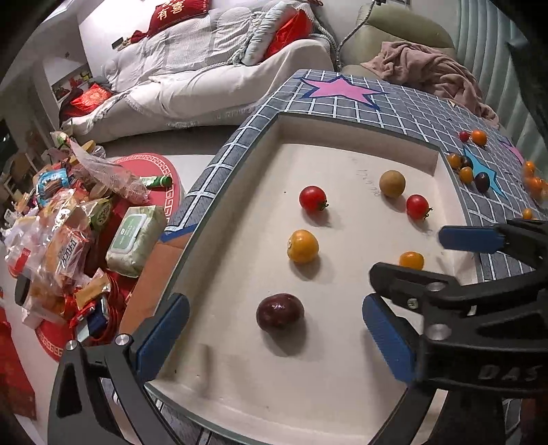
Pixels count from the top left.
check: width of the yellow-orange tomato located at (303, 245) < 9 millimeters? No.
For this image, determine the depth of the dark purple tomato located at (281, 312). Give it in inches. 4.3 inches.
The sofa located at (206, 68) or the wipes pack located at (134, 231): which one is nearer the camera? The wipes pack.
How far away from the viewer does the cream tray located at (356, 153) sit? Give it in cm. 22.1 centimeters.
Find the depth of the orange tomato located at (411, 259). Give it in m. 0.127 meters.
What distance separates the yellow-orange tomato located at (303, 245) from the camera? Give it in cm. 13.7 centimeters.
